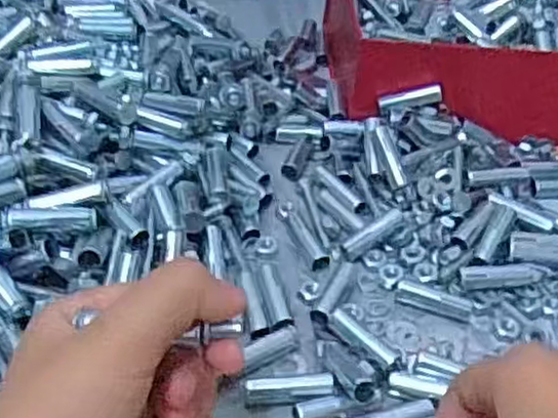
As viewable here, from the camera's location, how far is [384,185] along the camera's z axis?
440 millimetres

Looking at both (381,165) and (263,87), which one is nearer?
(381,165)

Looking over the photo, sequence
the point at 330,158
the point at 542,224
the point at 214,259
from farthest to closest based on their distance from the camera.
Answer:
1. the point at 330,158
2. the point at 542,224
3. the point at 214,259

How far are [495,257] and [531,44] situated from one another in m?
0.175

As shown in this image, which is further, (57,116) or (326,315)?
(57,116)

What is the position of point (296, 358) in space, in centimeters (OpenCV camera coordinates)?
(0.8, 7.0, 34.8)

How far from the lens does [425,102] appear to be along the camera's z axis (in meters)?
0.459

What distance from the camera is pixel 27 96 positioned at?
399 mm

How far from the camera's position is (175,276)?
0.729ft

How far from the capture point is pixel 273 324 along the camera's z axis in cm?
35.3

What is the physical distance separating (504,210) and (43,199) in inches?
9.86

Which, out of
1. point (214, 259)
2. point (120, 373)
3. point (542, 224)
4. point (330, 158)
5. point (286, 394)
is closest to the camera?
point (120, 373)

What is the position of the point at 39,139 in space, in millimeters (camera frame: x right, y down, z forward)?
(-125, -36, 387)

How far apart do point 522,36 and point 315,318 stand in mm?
271

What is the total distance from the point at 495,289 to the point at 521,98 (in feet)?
0.517

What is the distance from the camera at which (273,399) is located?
32.9 centimetres

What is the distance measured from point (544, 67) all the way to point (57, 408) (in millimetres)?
394

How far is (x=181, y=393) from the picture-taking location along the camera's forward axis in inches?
9.30

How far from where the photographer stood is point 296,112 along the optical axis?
50.0 centimetres

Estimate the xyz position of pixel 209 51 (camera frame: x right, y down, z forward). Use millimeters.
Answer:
(-51, -116, 541)

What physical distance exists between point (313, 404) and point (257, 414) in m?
0.025

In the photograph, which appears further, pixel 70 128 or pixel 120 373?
pixel 70 128

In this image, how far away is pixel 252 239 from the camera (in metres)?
0.404
